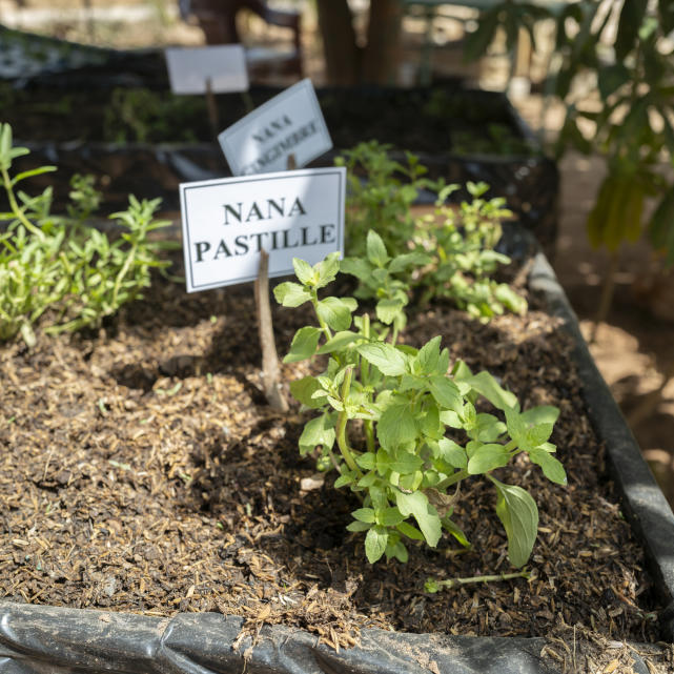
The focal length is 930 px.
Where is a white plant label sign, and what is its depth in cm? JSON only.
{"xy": [260, 223], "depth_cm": 78.8}
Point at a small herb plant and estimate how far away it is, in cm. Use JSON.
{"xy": [407, 422], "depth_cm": 65.2}
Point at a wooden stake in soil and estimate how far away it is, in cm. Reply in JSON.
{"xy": [268, 338], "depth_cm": 79.6}
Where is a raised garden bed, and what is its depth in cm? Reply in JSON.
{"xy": [184, 138], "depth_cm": 141.3}
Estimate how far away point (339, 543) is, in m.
0.727
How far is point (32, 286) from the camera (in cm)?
85.7
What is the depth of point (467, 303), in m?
0.951
